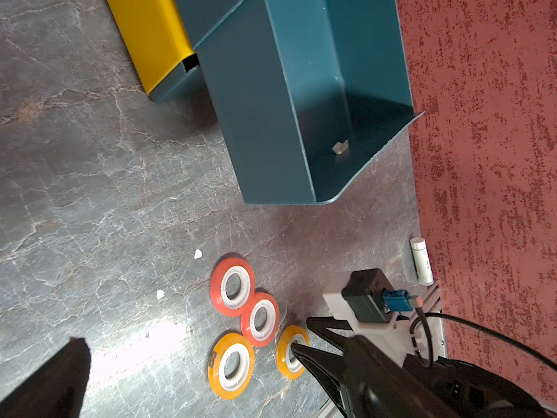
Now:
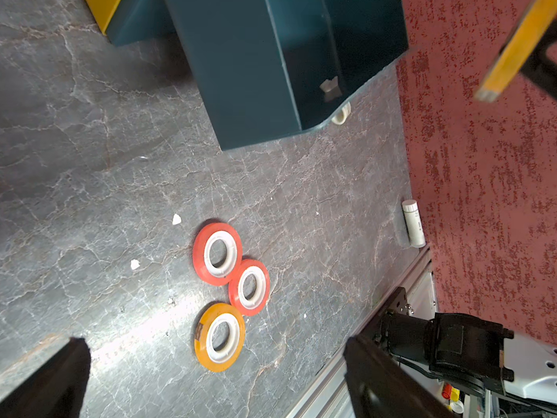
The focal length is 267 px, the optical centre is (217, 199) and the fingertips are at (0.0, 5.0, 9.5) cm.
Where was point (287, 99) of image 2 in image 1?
[305, 177]
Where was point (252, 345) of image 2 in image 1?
[260, 375]
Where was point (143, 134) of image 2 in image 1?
[173, 177]
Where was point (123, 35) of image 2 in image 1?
[164, 97]
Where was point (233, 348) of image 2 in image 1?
[242, 377]
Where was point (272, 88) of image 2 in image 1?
[291, 161]
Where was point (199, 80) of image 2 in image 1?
[227, 140]
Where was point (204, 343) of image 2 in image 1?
[216, 371]
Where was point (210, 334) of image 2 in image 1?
[222, 362]
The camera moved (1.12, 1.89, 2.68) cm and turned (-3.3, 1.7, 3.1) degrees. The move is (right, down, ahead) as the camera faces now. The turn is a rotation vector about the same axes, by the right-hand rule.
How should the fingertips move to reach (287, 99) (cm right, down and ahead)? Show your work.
Match in image 1: (305, 177)
Lens distortion: small
Without the rotation = (305, 177) rotated by (3.3, -1.7, -3.1) degrees = (295, 157)
Shift in y = 157 - 99 = 58 px
Pixels from centre = 157 - 199 = -42 px
Depth = (focal length * move down - pixels from centre * move ahead) / shift = (267 * 1.89 - (-42) * 2.68) / 58 = (504.63 - (-112.56)) / 58 = 617.19 / 58 = 10.6 cm
Right of the camera ~ 2.8 cm
Down from the camera ~ -3.8 cm
Offset = (right, down, depth) - fingertips = (2.8, -3.8, 10.6) - (0.0, 5.0, 9.5) = (2.8, -8.8, 1.1) cm
Would closing now pinch that exact spot? no
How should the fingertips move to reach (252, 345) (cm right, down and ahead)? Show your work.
Match in image 1: (260, 375)
Lens distortion: small
Without the rotation = (260, 375) rotated by (3.3, -1.7, -3.1) degrees = (259, 351)
Shift in x = 259 - 252 = 7 px, too small to triangulate
Estimated depth ~ 27.7 cm
Right of the camera ~ 3.7 cm
Down from the camera ~ 14.2 cm
Offset = (right, down, depth) - fingertips = (3.7, 14.2, 27.7) - (0.0, 5.0, 9.5) = (3.7, 9.2, 18.2) cm
Would closing now pinch that exact spot? no
